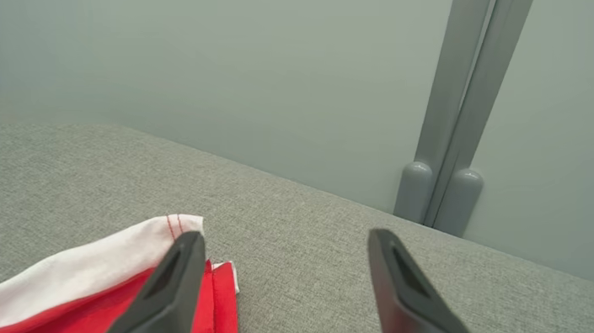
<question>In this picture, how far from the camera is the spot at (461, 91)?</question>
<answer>Close to 480 millimeters.</answer>
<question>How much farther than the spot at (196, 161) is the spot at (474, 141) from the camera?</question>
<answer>Roughly 187 millimeters farther from the camera.</answer>
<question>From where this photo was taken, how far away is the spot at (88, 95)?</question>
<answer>That's 753 millimeters.</answer>
